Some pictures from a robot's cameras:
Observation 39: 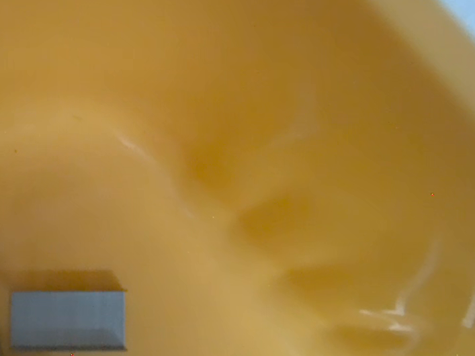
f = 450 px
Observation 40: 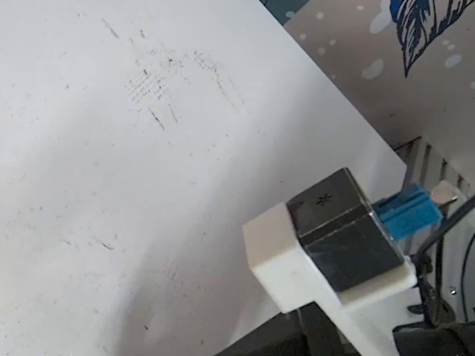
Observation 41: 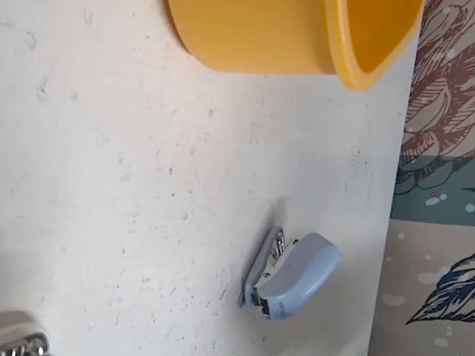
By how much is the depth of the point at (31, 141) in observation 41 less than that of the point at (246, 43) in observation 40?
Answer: 0.403 metres
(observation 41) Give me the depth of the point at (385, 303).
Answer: 0.786 metres
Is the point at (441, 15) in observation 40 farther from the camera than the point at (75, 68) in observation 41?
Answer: yes
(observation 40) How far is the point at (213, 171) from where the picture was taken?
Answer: 0.411 metres
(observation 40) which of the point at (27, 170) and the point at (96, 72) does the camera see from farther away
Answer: the point at (96, 72)
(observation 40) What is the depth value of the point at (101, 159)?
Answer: 0.333 metres
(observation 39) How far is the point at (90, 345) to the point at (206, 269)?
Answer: 0.032 metres
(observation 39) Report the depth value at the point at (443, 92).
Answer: 0.059 metres
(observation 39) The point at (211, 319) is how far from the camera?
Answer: 0.109 metres
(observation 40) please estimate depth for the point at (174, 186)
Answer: 0.372 metres
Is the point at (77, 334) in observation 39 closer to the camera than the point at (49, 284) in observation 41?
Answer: yes
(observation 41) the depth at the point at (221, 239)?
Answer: 0.255 metres
